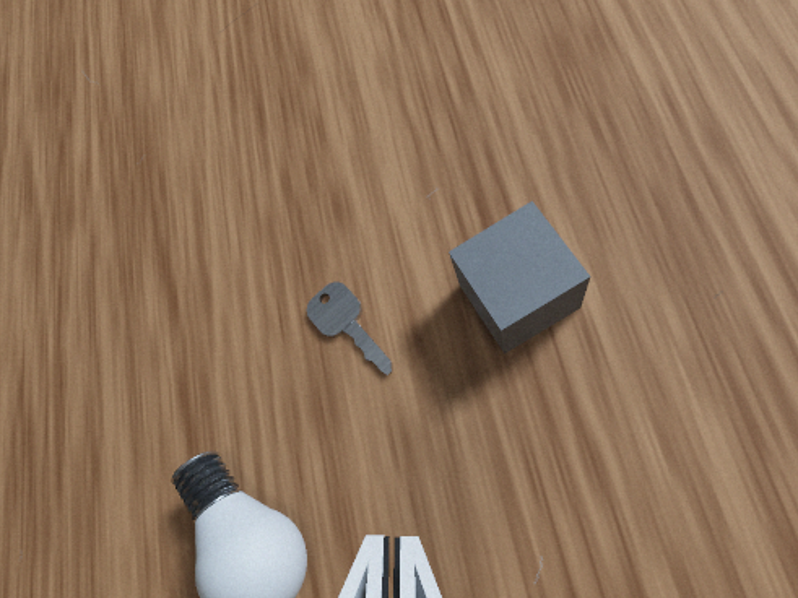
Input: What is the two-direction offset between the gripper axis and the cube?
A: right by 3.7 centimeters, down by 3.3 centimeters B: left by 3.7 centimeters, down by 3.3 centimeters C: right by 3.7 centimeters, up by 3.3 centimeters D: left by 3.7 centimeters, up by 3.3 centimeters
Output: C
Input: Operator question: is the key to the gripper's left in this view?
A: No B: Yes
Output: B
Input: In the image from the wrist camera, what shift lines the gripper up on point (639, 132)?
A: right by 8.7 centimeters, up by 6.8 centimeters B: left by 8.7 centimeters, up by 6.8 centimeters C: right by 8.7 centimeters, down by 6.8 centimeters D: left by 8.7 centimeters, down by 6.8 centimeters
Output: A
